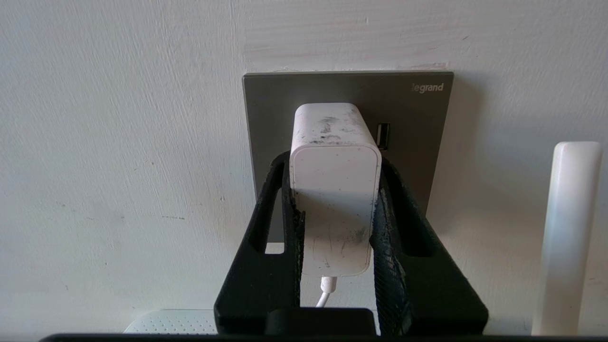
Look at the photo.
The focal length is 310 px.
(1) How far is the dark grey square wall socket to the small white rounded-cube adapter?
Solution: Roughly 5.5 centimeters
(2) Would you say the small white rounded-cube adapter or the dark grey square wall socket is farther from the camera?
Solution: The dark grey square wall socket
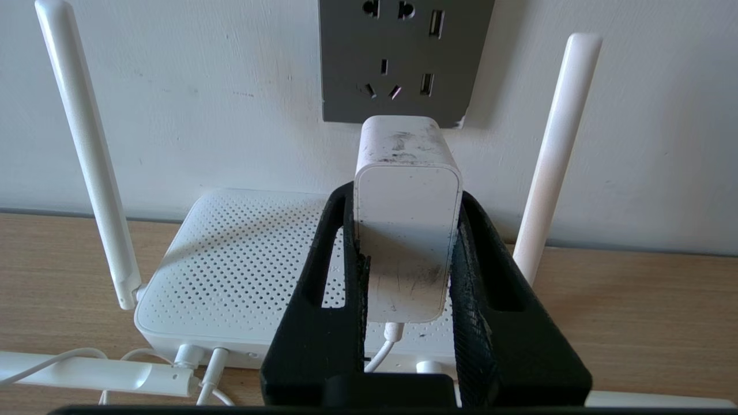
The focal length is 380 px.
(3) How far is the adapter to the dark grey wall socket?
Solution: Roughly 13.4 centimeters
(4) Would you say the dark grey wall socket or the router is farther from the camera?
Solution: The router
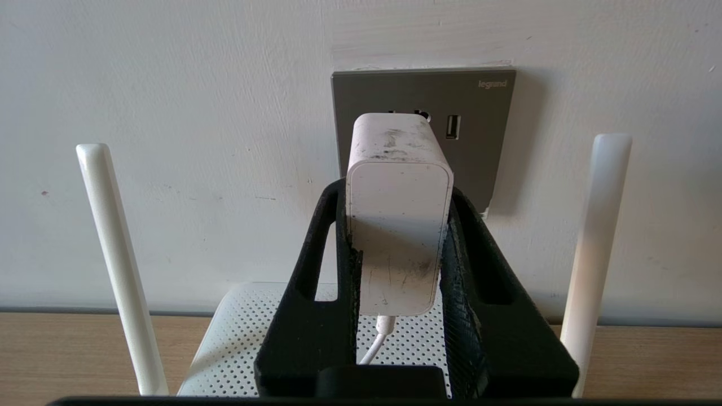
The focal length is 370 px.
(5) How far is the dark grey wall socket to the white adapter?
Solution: Roughly 10.9 centimeters
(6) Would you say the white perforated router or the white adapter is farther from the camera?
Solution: The white perforated router
